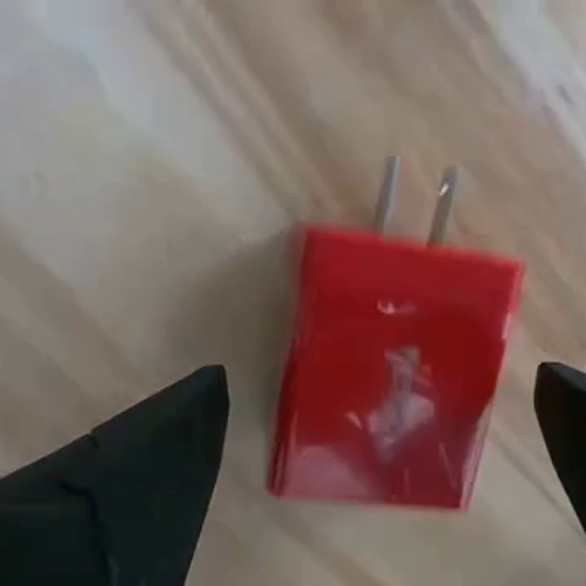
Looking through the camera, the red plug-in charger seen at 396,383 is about 10.3 cm away.
